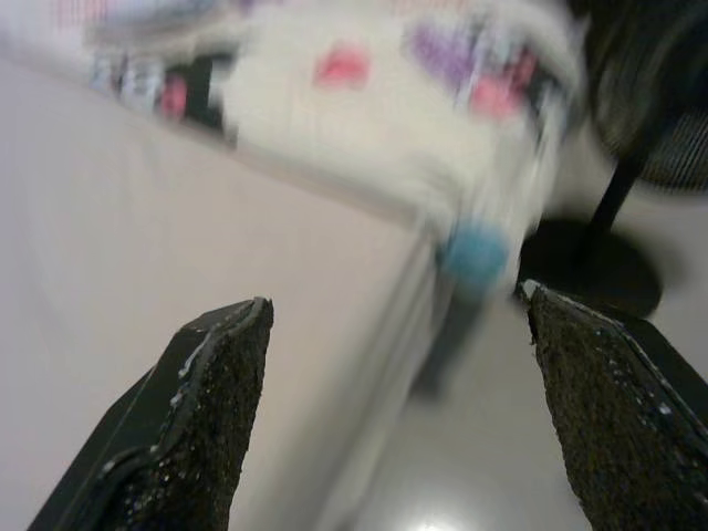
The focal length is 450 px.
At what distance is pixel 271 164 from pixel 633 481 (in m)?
0.515

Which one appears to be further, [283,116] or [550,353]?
[283,116]

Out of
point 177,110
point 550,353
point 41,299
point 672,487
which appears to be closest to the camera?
point 672,487

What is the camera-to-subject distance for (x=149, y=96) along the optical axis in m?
0.607

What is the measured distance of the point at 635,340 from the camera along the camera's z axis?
7.3 centimetres

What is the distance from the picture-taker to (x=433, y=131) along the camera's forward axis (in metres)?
0.545

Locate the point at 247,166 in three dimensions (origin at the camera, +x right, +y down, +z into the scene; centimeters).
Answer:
(-13.3, -12.4, 54.8)

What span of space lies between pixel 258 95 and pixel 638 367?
1.956ft

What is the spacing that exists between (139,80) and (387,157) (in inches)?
14.93

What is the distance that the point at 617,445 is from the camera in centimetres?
7.1

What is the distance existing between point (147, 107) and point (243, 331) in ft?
2.051

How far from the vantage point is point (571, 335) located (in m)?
0.086

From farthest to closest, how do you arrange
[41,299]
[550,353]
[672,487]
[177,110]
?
[177,110]
[41,299]
[550,353]
[672,487]

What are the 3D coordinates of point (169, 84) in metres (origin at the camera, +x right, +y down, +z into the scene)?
(-0.257, -0.252, 0.617)

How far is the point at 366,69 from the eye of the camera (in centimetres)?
61.5

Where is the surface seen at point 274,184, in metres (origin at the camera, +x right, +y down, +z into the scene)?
(-0.097, -0.099, 0.535)

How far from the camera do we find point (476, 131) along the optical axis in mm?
557

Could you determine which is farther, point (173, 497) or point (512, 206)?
point (512, 206)

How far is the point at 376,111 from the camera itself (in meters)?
0.562

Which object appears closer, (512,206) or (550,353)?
(550,353)

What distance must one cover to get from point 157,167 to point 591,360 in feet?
1.889

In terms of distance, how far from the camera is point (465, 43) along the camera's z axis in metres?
0.644

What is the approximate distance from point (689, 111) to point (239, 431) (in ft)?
2.521
